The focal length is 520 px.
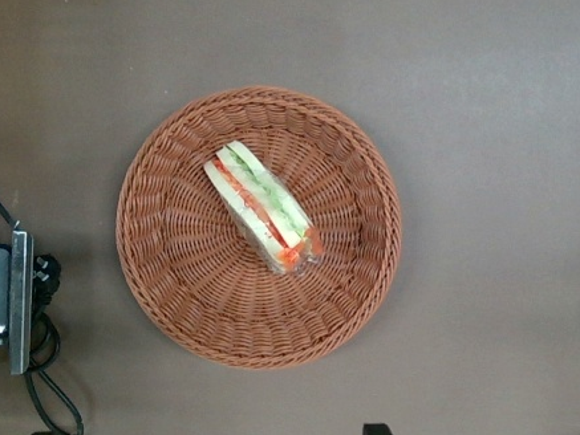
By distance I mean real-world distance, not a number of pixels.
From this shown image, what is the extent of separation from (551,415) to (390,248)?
0.311 m

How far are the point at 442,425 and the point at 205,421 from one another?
0.957 ft

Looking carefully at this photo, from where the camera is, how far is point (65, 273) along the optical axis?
592mm

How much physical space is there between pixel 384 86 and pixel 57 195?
15.06 inches

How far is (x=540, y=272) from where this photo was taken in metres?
0.592

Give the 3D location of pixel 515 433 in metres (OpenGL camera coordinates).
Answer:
(0.278, -0.266, -0.614)

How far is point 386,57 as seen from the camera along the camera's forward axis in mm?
564

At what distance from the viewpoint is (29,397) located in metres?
0.599

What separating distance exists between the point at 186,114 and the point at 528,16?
374 millimetres

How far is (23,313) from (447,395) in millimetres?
488

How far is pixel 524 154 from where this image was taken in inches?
22.70

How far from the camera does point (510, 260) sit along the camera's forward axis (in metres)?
0.590

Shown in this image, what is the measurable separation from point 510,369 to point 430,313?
0.122 m

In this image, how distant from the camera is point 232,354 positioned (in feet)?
1.811

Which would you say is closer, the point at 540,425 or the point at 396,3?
the point at 396,3

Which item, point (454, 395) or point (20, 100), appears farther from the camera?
point (454, 395)

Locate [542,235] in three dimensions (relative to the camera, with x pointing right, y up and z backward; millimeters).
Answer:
(288, -21, -587)

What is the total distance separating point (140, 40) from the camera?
56.3 cm

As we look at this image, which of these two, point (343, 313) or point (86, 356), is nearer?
point (343, 313)

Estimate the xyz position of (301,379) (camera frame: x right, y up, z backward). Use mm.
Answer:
(14, -196, -607)

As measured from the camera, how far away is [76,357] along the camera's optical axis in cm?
60.5
